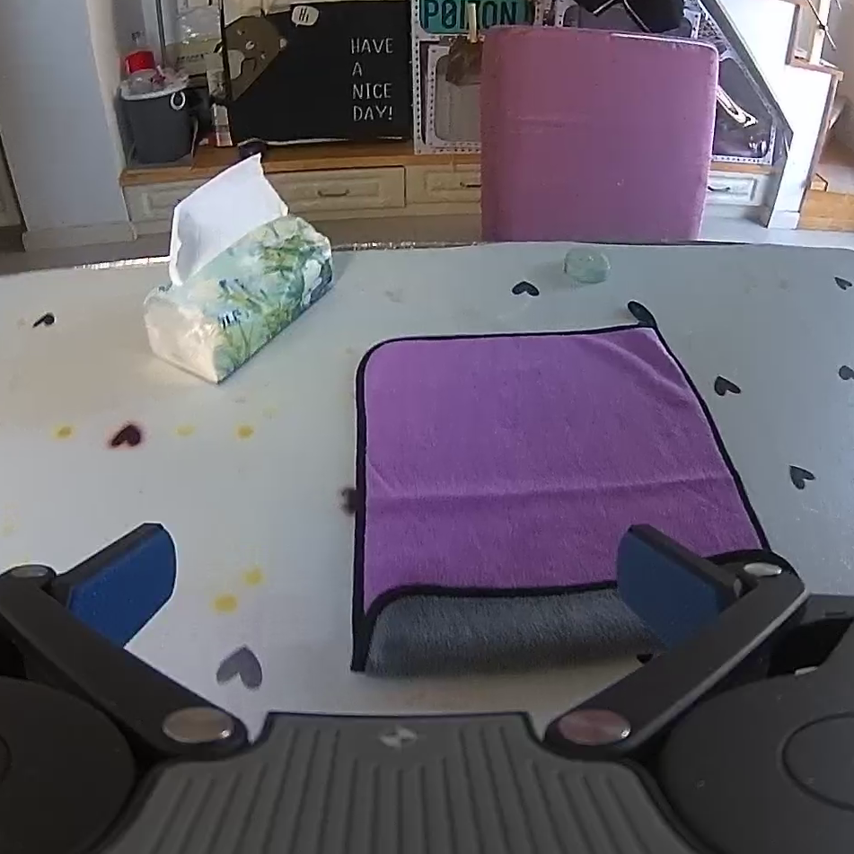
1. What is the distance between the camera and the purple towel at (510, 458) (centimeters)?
Roughly 50.5 cm.
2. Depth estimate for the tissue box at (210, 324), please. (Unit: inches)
21.4 in or so.
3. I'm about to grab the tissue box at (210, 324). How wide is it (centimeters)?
It's about 9.0 cm across.
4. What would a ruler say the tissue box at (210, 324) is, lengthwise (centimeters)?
19.3 cm, roughly.
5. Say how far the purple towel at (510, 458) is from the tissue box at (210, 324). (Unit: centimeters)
Estimated: 26.7 cm.
